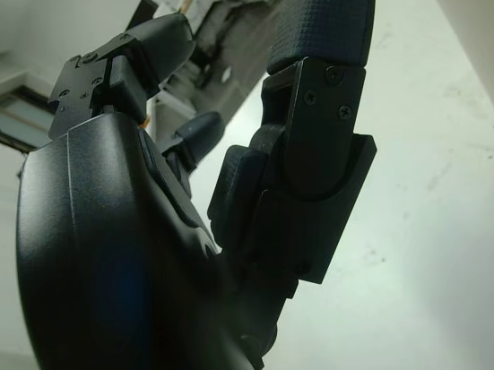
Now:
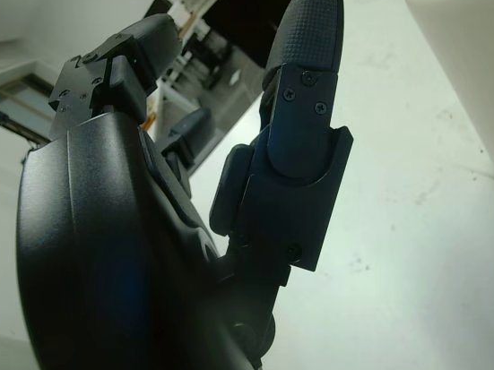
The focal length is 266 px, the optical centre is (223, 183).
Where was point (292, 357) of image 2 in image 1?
[309, 360]
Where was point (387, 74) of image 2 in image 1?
[385, 56]
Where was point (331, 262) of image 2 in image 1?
[344, 256]
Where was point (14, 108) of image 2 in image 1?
[6, 122]
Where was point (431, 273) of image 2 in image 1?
[452, 261]
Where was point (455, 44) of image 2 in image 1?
[471, 5]
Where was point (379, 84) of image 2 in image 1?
[378, 66]
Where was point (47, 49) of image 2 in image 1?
[35, 60]
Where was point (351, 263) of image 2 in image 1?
[364, 256]
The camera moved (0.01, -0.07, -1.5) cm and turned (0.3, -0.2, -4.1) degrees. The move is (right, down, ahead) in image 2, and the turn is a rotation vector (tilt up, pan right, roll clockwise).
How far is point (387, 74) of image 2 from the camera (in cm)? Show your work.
Match in image 1: (385, 56)
Lens distortion: small
Corrected for the turn = (385, 56) rotated by (-0.3, 0.2, 4.1) degrees = (395, 69)
Parallax in x = 395 − 387 = 8 px, too small to triangulate
Depth by eye ≈ 33.2 cm
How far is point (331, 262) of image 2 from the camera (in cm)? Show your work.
Match in image 1: (344, 256)
Lens distortion: small
Corrected for the turn = (344, 256) rotated by (-0.3, 0.2, 4.1) degrees = (340, 266)
Parallax in x = 340 − 331 = 9 px, too small to triangulate
Depth by eye ≈ 26.3 cm
